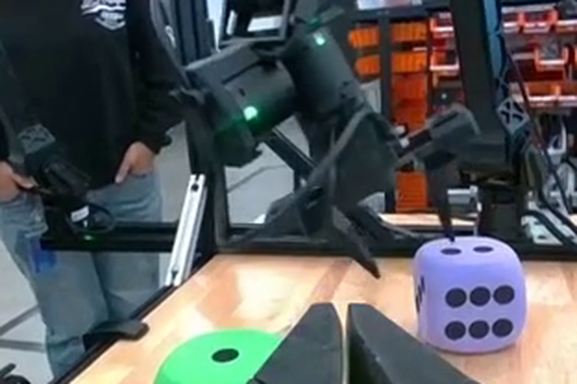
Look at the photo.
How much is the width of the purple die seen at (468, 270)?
Approximately 3.4 inches.
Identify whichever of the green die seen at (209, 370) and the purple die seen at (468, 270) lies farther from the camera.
The purple die.
